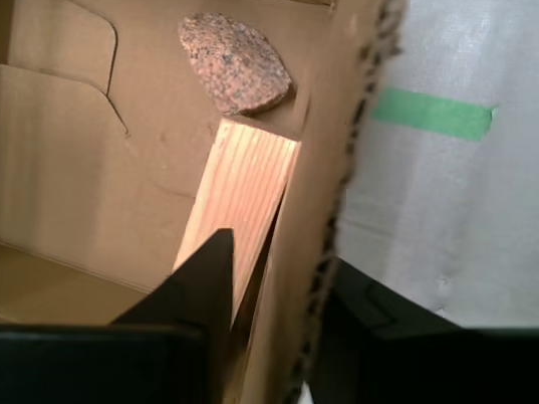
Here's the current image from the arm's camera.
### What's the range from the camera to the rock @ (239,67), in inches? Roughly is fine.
8 in.

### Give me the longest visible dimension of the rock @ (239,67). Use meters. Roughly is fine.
0.06 m.

